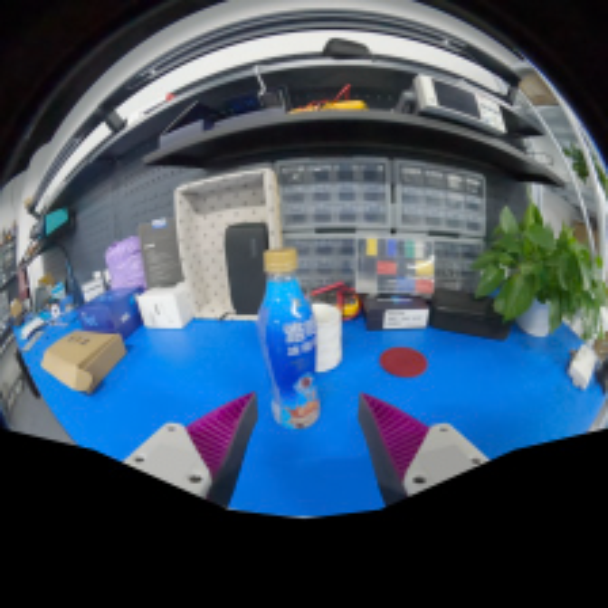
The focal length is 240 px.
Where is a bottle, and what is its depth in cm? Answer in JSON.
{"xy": [286, 318], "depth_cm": 21.4}
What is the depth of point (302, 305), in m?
0.22
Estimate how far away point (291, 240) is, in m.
0.57
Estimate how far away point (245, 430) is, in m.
0.11
